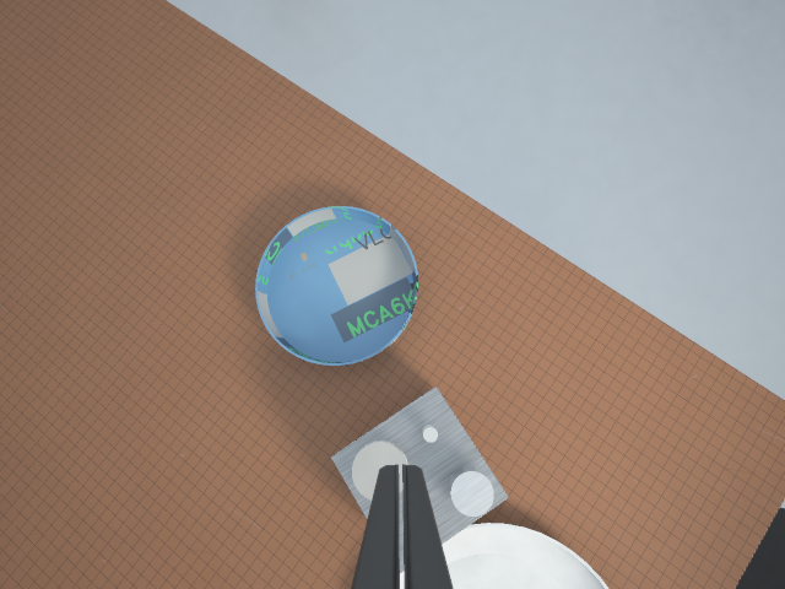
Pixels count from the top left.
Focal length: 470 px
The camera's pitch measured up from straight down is 13 degrees.
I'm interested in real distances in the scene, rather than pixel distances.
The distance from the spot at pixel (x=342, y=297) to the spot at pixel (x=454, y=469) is 7 inches.
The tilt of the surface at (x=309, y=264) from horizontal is 0 degrees.
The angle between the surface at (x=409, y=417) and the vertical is 90 degrees.
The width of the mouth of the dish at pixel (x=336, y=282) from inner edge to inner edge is 6 inches.
